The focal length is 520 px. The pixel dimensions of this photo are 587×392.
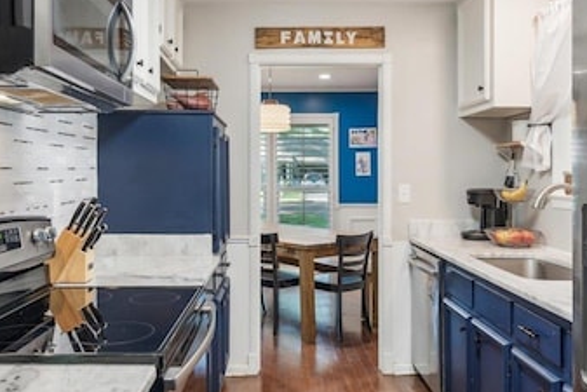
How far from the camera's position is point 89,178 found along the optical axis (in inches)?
99.8

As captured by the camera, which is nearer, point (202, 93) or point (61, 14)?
point (61, 14)

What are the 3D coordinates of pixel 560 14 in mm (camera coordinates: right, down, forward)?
(1304, -894, 2551)

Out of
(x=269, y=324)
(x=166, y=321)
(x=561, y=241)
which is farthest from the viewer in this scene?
(x=269, y=324)

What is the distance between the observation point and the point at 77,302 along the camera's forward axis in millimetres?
1661

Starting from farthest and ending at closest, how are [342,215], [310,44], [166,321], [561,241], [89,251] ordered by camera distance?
[342,215], [310,44], [561,241], [89,251], [166,321]

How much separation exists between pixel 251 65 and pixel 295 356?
2.06m

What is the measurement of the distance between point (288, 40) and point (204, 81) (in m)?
0.78

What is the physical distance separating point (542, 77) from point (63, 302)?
2477 millimetres

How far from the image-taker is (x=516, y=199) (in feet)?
9.81

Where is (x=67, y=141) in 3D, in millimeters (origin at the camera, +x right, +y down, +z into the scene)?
(-990, -238, 2229)

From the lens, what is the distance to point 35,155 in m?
1.93

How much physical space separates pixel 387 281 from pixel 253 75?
1619 millimetres

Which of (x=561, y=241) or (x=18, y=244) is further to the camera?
(x=561, y=241)

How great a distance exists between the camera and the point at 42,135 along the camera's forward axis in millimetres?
1981

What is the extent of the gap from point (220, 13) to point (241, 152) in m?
0.94

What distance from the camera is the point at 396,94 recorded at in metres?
3.44

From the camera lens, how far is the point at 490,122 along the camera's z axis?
11.4 feet

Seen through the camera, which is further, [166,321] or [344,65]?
[344,65]

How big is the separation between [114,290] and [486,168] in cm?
257

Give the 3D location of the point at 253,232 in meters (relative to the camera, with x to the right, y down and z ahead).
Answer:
(-0.27, 0.23, 3.45)

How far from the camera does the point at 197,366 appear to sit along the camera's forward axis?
5.17 ft

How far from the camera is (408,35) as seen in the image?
342 centimetres
